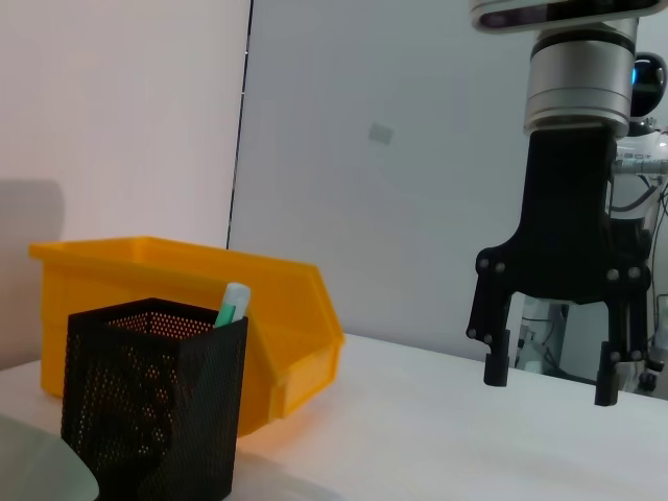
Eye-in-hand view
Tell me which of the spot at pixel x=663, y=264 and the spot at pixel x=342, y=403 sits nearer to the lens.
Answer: the spot at pixel x=342, y=403
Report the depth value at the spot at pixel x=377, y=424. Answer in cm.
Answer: 52.9 centimeters
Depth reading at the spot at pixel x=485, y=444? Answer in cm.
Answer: 51.4 centimeters
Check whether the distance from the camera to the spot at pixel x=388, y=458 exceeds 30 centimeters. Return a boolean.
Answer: true
